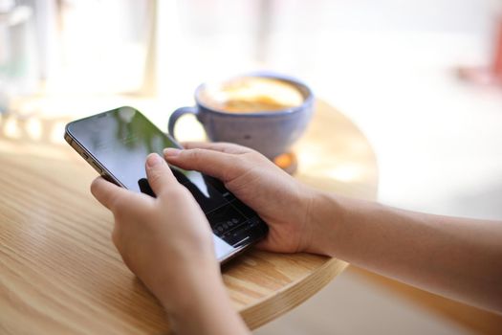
Estimate the distance from the camera to the black smartphone near (125,169).
Answer:
58.3 cm
